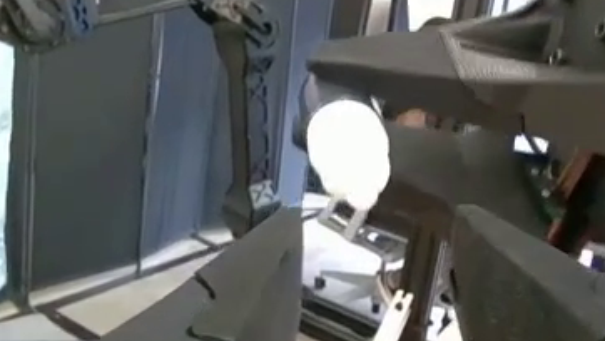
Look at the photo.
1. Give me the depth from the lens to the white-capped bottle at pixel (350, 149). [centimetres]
11.8 centimetres
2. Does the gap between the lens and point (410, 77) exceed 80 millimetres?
Yep
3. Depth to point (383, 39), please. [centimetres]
13.8 centimetres
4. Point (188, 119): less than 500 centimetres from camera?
Yep
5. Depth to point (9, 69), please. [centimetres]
193.4 centimetres
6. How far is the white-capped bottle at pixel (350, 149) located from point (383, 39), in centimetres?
3.7 centimetres
